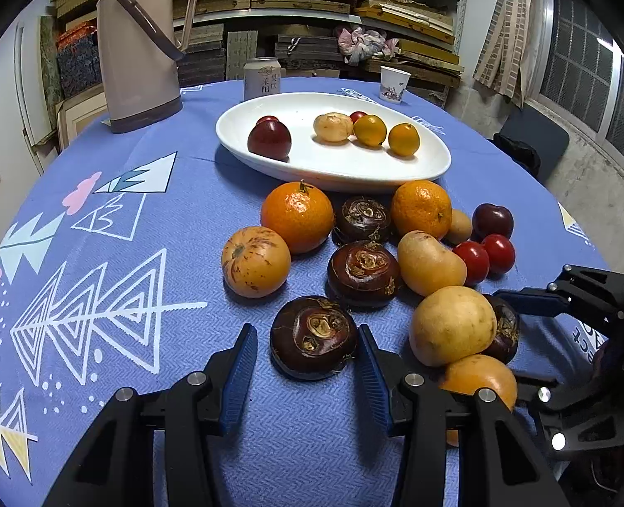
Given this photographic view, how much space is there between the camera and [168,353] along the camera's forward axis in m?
0.110

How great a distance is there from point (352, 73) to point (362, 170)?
1.410m

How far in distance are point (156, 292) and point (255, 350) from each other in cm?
7.4

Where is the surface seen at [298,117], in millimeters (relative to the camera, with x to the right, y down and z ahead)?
(-18, -191, 321)

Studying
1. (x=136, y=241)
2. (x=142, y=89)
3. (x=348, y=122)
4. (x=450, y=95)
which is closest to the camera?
(x=136, y=241)

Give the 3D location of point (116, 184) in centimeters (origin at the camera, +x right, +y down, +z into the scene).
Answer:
(-21.4, -7.9, 21.2)

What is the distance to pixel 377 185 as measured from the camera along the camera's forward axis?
6.83 inches

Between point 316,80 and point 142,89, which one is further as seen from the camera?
point 316,80

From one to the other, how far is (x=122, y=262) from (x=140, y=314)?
0.052 m

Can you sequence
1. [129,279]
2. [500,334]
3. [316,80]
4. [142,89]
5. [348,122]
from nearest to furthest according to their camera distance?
[500,334]
[129,279]
[348,122]
[142,89]
[316,80]

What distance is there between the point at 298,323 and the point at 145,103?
0.465m

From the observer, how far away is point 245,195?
202 millimetres

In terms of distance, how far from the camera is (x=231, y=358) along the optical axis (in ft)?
0.289

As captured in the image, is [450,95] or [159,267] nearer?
[159,267]

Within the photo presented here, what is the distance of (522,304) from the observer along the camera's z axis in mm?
126

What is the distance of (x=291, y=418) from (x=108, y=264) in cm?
16.3

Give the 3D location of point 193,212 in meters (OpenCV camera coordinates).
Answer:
(-0.094, -0.033, 0.185)

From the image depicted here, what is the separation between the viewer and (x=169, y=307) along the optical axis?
0.129m

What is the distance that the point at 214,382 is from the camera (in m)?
0.074

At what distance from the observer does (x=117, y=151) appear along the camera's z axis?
0.273 m

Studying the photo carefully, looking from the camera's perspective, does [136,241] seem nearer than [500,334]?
No

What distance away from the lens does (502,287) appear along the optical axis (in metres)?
0.161

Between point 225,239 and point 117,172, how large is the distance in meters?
0.208
